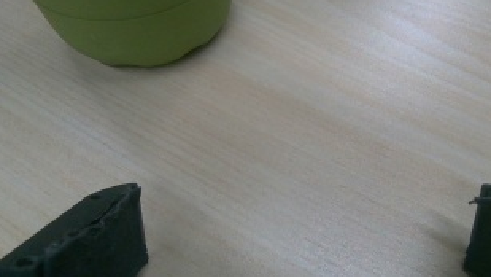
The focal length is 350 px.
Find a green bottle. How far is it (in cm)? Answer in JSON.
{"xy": [132, 18], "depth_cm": 10.4}
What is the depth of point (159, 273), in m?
0.097
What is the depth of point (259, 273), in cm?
9.7
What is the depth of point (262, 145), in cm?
11.6
